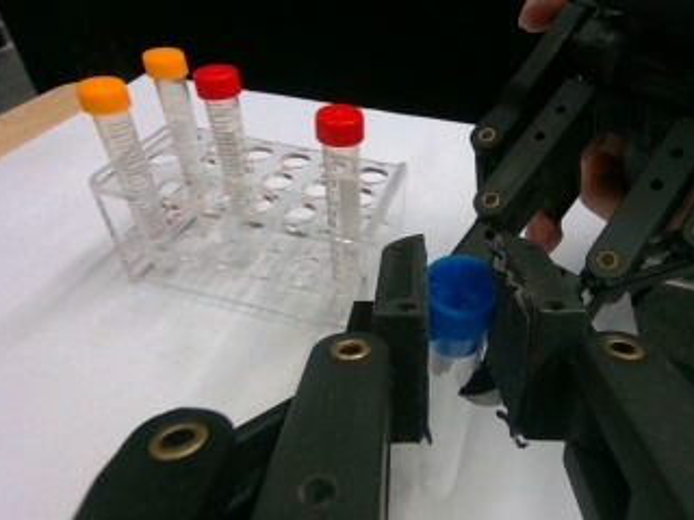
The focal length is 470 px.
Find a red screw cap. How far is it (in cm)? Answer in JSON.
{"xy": [339, 118], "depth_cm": 19.9}
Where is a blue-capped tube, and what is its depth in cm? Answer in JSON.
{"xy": [460, 276], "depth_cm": 10.0}
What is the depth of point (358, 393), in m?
0.06
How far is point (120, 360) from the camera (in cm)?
24.9
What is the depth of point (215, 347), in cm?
26.0
